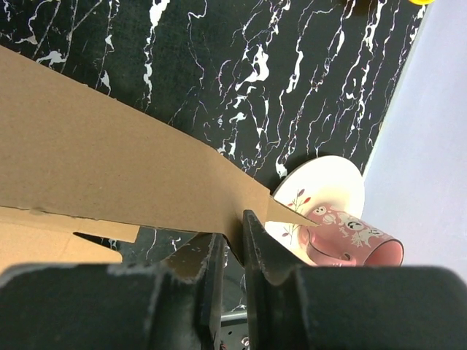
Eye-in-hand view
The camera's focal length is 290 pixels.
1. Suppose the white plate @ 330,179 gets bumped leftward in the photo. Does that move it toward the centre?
Yes
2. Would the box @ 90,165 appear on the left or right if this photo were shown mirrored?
Right
